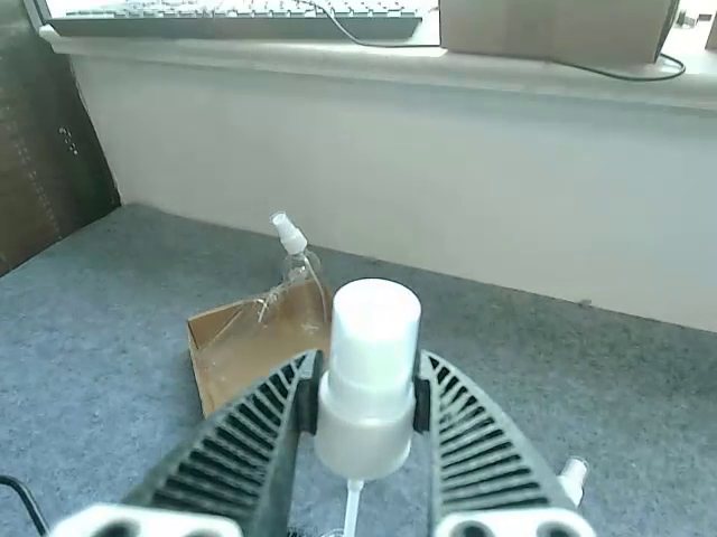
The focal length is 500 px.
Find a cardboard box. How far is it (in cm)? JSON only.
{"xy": [590, 33], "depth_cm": 39.4}
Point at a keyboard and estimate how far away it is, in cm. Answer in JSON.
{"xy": [175, 19], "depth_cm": 54.5}
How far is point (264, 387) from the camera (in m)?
0.114
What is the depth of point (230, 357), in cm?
53.9
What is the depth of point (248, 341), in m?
0.555
